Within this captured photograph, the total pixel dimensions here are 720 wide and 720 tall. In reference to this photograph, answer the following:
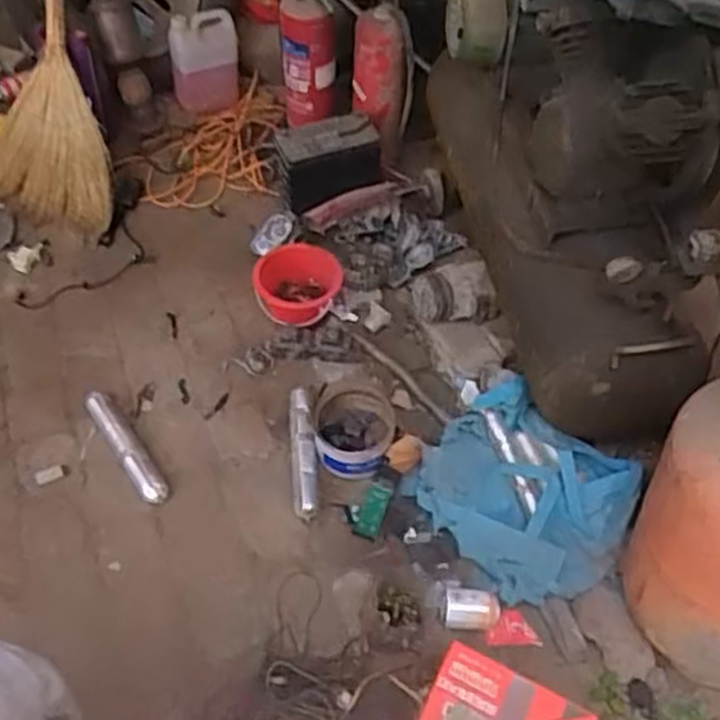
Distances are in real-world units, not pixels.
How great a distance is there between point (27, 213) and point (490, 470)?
1166 mm

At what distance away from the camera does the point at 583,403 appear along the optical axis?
1.39m

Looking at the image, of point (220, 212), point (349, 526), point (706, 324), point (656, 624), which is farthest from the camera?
point (220, 212)

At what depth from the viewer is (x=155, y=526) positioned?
4.815 ft

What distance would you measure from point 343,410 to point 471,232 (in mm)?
484

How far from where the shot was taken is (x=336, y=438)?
59.67 inches

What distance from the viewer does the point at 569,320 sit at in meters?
1.44

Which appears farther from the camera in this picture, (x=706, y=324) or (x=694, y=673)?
(x=706, y=324)

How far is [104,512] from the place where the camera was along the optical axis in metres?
1.47

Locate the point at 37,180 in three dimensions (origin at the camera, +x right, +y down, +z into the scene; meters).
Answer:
(-0.726, -0.405, 1.839)

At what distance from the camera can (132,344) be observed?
1.68 metres

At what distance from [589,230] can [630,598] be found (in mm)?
602

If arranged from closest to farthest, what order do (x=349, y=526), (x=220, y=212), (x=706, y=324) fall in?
(x=349, y=526)
(x=706, y=324)
(x=220, y=212)

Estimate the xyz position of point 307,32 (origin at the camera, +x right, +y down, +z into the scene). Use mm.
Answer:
(-110, -686, 1718)

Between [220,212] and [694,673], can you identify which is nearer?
[694,673]

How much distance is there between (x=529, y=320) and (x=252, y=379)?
546 millimetres

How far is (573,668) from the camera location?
1357 mm

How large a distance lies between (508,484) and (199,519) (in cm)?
55.1

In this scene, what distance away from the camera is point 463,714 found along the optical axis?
1.12 metres

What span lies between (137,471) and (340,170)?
762mm

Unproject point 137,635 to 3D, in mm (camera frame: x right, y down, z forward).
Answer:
(-364, 451, 1366)

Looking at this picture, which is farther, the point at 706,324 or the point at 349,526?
the point at 706,324

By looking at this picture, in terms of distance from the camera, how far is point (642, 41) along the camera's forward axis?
4.115 feet
